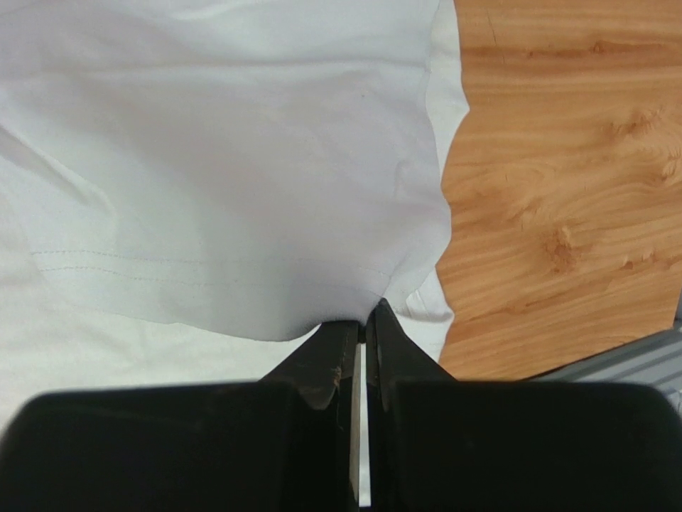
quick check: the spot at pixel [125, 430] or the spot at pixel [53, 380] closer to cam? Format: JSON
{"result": "spot at pixel [125, 430]"}

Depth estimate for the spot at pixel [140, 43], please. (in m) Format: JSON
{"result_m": 0.204}

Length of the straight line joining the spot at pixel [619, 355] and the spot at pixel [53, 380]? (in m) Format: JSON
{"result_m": 0.449}

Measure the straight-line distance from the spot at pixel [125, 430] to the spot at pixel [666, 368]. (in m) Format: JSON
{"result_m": 0.555}

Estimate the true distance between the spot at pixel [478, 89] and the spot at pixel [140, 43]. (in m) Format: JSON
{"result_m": 0.185}

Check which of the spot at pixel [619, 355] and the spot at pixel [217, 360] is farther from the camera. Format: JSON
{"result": "spot at pixel [619, 355]"}

